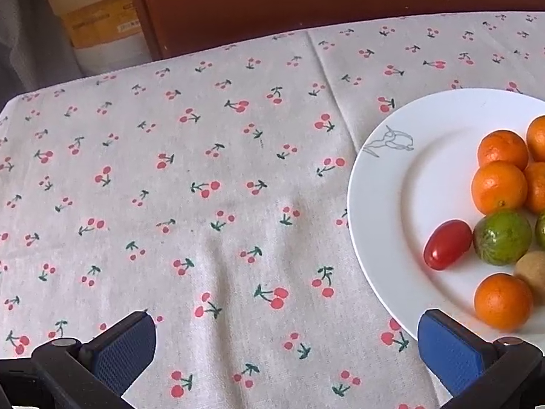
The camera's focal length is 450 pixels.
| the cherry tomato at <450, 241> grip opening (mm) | 19 |
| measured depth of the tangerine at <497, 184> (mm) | 224 |
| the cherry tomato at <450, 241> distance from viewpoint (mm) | 217 |
